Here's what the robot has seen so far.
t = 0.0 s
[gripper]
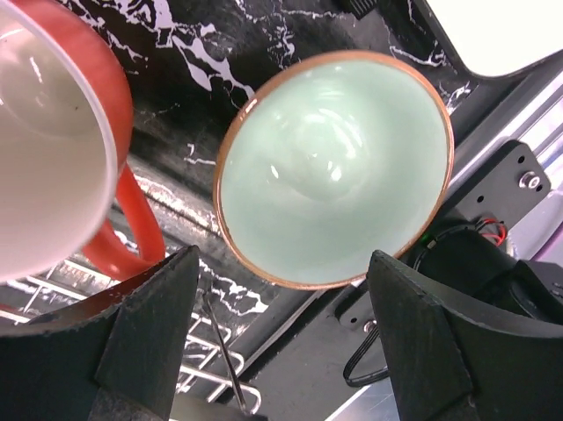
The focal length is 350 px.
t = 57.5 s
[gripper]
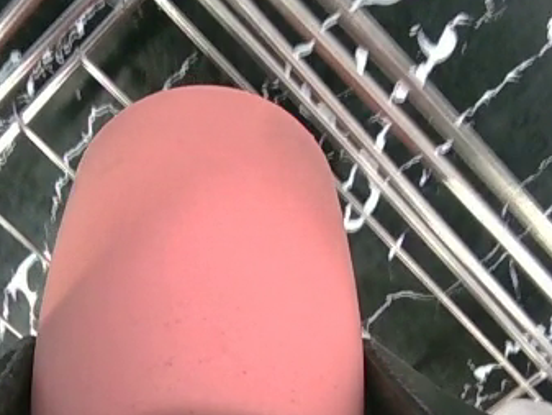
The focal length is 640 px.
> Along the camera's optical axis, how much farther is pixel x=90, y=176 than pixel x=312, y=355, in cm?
2.5 cm
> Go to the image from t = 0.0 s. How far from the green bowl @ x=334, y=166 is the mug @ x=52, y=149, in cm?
14.0 cm
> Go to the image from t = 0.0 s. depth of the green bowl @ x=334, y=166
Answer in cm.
19.1 cm
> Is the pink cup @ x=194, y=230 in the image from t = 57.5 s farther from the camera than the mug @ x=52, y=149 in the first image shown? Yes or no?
no
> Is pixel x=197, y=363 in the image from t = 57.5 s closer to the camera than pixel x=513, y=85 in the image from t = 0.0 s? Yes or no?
yes
